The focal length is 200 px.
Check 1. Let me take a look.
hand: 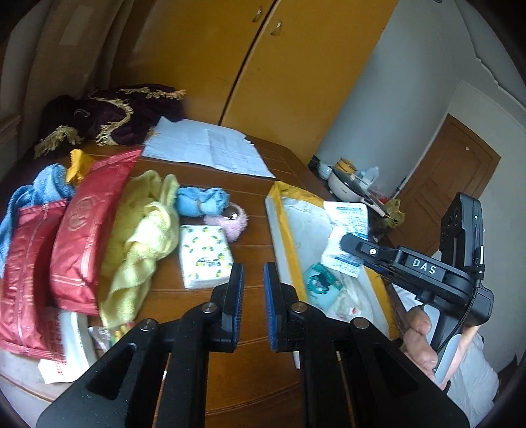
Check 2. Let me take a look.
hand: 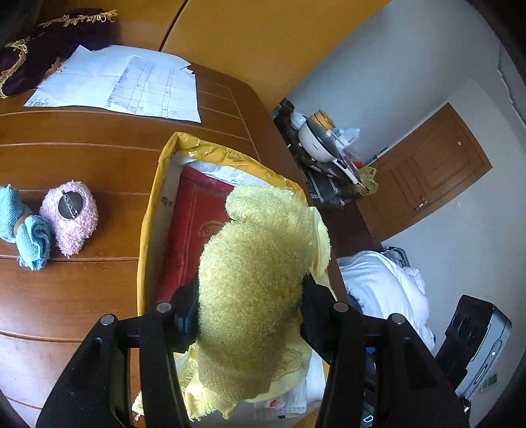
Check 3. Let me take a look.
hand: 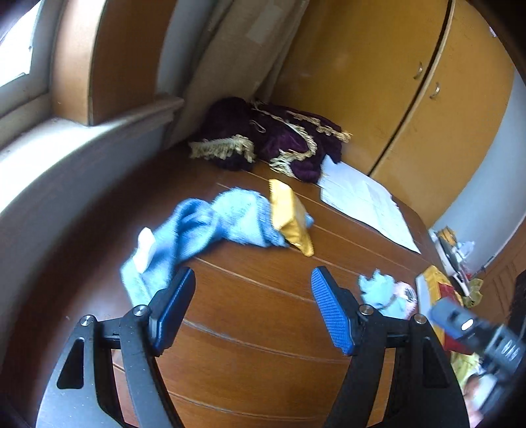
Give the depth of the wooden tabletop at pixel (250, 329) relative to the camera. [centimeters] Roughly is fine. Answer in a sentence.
Looking through the camera, the wooden tabletop at pixel (250, 329) is about 16 cm away.

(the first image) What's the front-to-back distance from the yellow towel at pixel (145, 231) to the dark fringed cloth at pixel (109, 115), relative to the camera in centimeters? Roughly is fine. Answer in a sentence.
Relative to the yellow towel at pixel (145, 231), the dark fringed cloth at pixel (109, 115) is further back by 12 cm.

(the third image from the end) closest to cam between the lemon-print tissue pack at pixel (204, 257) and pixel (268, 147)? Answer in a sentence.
Looking at the lemon-print tissue pack at pixel (204, 257) and pixel (268, 147), the camera sits closer to the lemon-print tissue pack at pixel (204, 257).

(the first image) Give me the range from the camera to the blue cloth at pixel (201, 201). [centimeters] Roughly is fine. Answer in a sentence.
The blue cloth at pixel (201, 201) appears at a camera distance of 25 cm.

